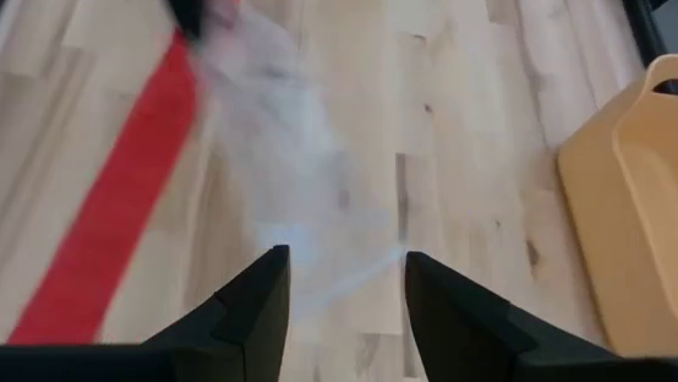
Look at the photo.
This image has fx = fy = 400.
For the bag at (x=286, y=134), what's the left/right correction for the gripper?
=> From here, 3.6 cm left.
How far forward of the tool tip is the bag at (x=286, y=134), along the tool axis?
=> The bag at (x=286, y=134) is 26.0 cm ahead.
